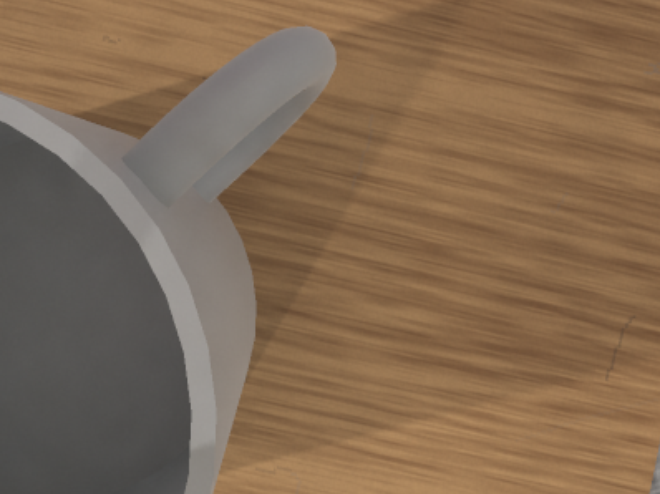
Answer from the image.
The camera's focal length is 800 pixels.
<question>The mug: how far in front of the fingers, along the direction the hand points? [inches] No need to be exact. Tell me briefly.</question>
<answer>Something like 3 inches.</answer>
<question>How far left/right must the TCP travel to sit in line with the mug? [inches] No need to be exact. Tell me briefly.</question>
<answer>Around 2 inches to the left.</answer>
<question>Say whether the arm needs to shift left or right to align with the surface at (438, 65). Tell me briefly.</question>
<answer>The surface at (438, 65)? right.</answer>
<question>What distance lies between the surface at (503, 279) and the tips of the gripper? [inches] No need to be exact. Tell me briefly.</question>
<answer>4 inches in a straight line.</answer>
